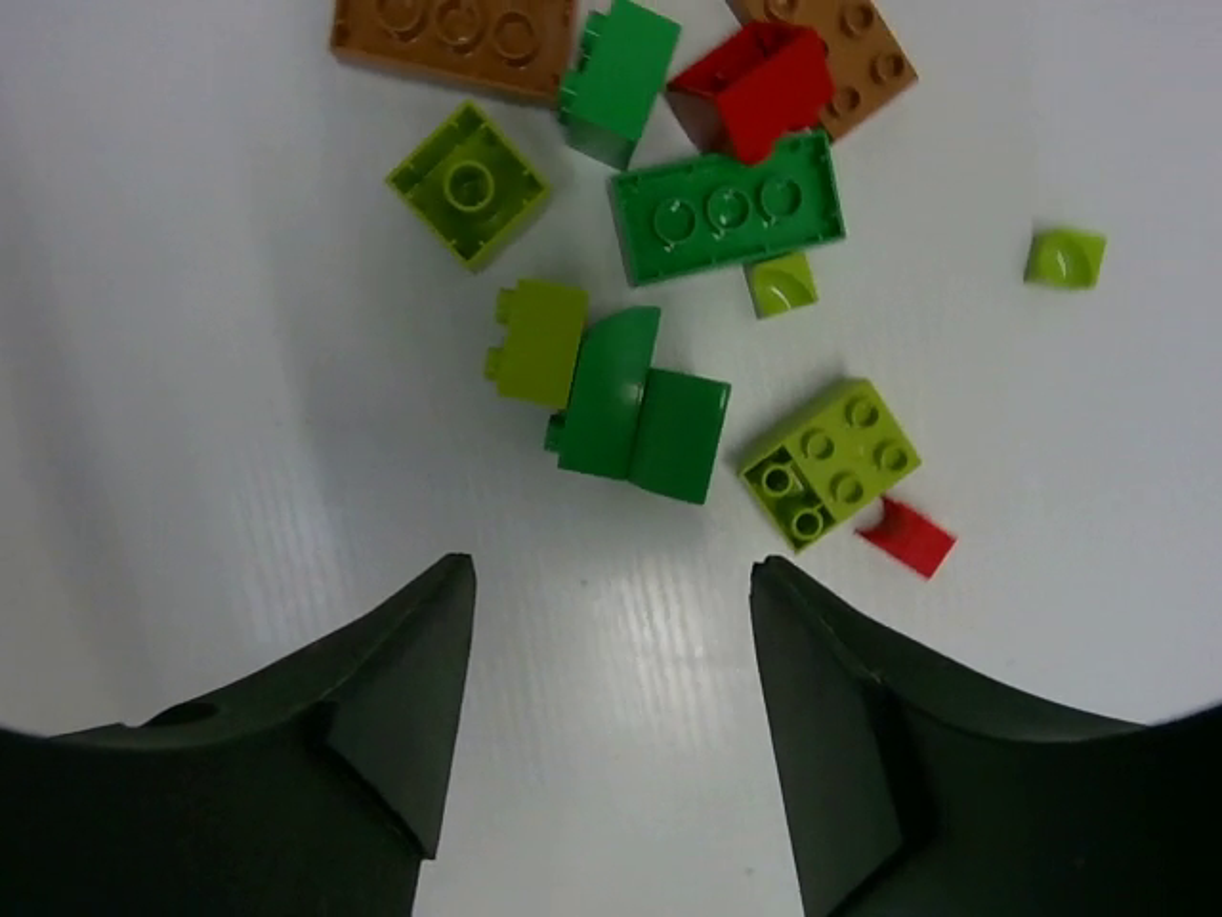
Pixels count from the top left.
1. Horizontally in the camera view, the space between the long green brick at <711, 211> and the orange-brown brick at <499, 46> lies on which side of the long green brick at <711, 211>, right or left?
left
2. A list of the two items meant to run from left to right was accidentally written right to left. Which item heads that mistaken list, the long green brick at <711, 211> or the orange-brown brick at <499, 46>?
the long green brick
3. To fill a windowsill from end to end, which would you need a greater number of, the long green brick at <711, 211> or the yellow-green brick at <541, 314>?
the yellow-green brick
